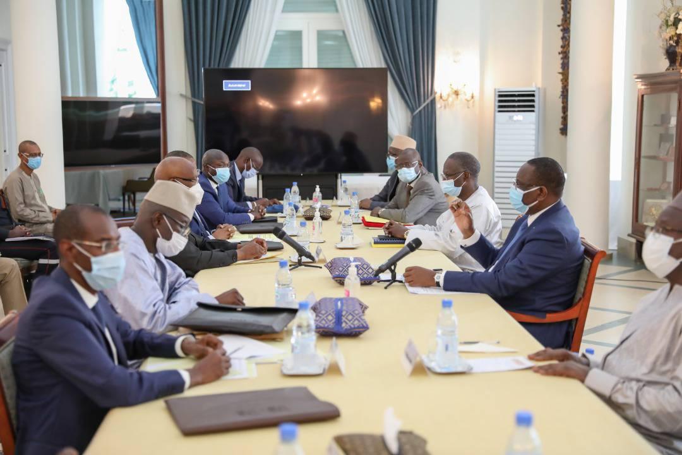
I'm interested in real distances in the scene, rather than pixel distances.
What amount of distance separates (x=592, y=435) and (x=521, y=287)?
1596mm

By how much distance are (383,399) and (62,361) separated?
85cm

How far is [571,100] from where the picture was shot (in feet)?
26.3

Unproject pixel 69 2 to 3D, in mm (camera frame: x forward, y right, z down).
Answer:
(8953, -3188, -2640)

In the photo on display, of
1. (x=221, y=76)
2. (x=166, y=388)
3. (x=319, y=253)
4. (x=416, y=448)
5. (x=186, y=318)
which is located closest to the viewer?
(x=416, y=448)

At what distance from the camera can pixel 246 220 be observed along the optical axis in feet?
20.1

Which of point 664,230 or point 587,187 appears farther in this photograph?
point 587,187

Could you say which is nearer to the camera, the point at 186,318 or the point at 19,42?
the point at 186,318

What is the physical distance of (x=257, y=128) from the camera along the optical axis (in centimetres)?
951

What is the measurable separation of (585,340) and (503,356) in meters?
3.09

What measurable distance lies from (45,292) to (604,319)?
4.76 metres

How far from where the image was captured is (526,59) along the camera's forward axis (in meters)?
10.0

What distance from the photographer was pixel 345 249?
469 cm

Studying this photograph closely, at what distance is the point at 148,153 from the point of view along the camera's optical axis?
9711mm

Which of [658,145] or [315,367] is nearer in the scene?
[315,367]

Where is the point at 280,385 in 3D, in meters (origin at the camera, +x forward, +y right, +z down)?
(2.19, -0.17, 0.45)

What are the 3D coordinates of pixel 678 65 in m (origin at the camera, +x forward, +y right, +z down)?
(7.07, 3.13, -1.50)

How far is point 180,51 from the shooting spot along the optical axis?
993 cm

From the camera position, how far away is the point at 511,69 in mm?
10055

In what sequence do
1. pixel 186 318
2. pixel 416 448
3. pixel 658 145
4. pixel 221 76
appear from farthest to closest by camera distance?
1. pixel 221 76
2. pixel 658 145
3. pixel 186 318
4. pixel 416 448

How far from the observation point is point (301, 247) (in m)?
3.90

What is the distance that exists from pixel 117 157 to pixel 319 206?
3.95 m

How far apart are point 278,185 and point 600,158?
3808 mm
